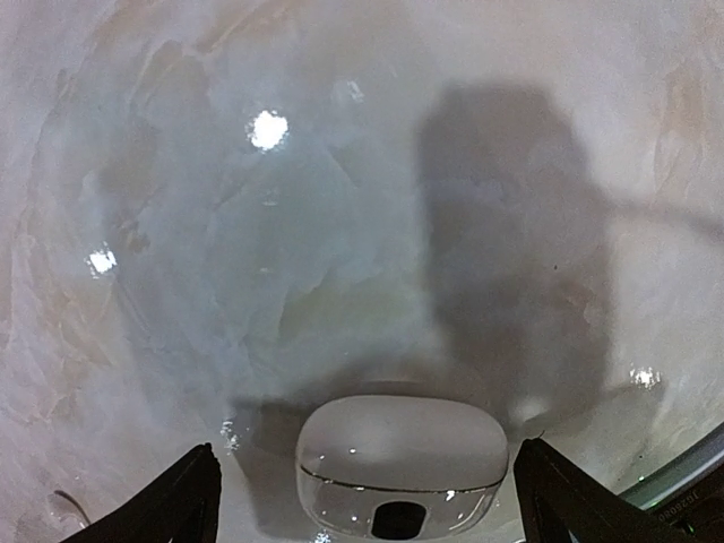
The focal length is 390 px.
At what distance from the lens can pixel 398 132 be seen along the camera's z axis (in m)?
0.079

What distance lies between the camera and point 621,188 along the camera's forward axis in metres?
0.079

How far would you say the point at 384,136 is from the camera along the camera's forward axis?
0.079 meters

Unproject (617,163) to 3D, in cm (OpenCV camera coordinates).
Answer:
(6.2, -2.6, 7.8)

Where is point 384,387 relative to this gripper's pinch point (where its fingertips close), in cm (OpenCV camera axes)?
(0.4, -2.2, 0.3)

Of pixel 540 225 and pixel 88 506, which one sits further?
pixel 88 506

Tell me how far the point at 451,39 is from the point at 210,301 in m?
0.084

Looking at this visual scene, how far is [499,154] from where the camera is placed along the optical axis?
3.11 inches

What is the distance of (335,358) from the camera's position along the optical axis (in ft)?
0.310

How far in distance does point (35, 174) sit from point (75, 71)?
33 mm

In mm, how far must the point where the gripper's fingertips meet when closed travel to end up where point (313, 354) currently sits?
34

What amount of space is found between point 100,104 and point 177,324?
0.063 metres

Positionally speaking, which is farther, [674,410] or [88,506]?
[88,506]

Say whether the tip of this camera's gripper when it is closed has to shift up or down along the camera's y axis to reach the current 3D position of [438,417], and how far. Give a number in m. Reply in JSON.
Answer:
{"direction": "up", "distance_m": 0.018}

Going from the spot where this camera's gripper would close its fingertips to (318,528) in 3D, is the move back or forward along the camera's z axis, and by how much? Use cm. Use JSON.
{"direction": "forward", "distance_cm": 2.2}

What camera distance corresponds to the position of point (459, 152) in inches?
3.13

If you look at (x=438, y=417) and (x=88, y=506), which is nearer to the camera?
(x=438, y=417)

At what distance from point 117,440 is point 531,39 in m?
0.174

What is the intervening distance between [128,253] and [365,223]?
0.063 metres

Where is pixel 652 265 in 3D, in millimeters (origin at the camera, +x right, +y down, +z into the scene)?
(78, -1, 84)

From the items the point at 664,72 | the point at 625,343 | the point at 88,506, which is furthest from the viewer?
the point at 88,506

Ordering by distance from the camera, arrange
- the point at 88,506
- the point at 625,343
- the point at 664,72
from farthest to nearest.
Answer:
the point at 88,506, the point at 625,343, the point at 664,72

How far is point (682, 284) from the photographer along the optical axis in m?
0.085

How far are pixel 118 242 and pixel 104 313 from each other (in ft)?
0.077

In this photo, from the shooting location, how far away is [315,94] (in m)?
0.077

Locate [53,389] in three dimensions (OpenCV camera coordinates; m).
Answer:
(-0.114, 0.044, 0.105)

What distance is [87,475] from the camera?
0.118 metres
